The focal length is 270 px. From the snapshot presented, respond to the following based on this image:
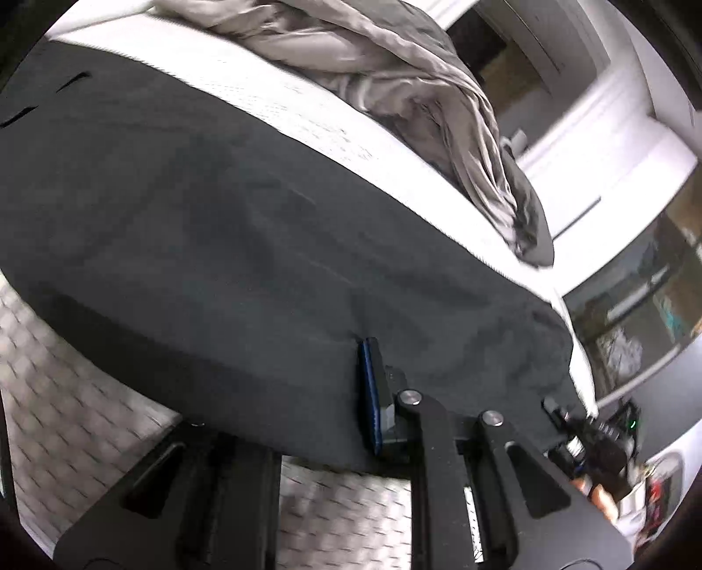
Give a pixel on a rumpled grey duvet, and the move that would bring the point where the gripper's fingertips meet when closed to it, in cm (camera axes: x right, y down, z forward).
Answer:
(395,65), offset (12.8, -56.2, 38.4)

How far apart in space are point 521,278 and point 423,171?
1.672 ft

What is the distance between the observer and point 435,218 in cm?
46.2

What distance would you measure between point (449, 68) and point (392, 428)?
0.72 meters

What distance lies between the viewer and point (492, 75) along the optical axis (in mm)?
2677

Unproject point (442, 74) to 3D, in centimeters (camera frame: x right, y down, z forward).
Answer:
(23.6, -49.0, 48.5)

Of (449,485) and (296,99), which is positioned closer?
(449,485)

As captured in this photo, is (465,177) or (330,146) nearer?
(330,146)

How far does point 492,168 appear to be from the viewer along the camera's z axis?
28.23 inches

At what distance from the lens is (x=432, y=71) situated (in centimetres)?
48.7

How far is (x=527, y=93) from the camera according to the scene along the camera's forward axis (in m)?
2.81

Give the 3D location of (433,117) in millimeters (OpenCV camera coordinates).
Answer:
(259, -465, 657)

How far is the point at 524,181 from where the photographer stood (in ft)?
2.59

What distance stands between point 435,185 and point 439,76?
0.946 ft

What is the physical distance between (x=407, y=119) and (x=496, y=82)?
3.80 metres

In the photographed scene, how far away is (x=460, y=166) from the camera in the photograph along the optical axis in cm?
70.6

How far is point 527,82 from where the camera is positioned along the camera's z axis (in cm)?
263.7

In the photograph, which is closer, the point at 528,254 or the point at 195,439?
the point at 195,439
